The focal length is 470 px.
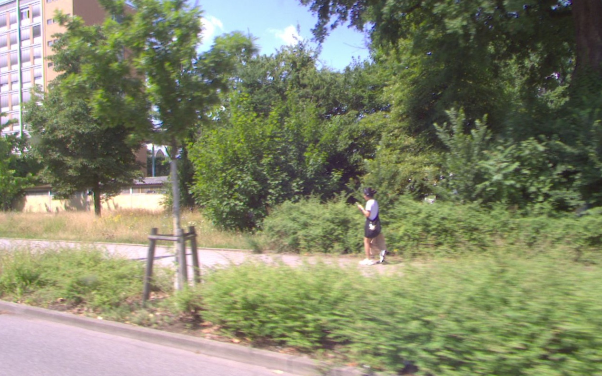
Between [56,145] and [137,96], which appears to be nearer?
[137,96]

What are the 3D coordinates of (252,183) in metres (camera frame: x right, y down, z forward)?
(-1.69, -0.15, 16.60)

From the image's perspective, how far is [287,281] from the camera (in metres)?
5.27

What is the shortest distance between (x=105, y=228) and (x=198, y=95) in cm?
1459

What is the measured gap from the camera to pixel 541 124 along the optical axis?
11.9 meters

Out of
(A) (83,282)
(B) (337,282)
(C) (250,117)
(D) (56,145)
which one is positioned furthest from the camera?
(D) (56,145)

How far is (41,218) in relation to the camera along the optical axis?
2419 cm

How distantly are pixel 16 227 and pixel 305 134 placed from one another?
14169 millimetres

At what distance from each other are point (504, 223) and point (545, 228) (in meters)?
0.77

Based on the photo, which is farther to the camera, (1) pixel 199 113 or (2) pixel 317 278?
(1) pixel 199 113

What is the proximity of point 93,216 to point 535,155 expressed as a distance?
68.1 ft

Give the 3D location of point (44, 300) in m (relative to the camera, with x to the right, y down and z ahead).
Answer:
(-3.98, 1.68, 7.42)

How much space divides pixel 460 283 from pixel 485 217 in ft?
19.7

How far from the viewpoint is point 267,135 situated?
56.5 feet

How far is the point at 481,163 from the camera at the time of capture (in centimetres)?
967

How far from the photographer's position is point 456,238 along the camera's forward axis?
9.86 meters

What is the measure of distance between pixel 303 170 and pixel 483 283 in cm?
1768

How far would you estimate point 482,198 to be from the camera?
10322mm

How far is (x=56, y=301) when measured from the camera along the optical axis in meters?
7.40

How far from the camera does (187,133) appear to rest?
646cm

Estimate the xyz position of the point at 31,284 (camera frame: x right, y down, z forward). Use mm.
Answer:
(-4641, 1600, 8239)

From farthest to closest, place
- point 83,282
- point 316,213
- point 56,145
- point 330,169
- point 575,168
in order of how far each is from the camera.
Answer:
point 56,145
point 330,169
point 316,213
point 575,168
point 83,282

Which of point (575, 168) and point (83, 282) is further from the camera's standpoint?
point (575, 168)
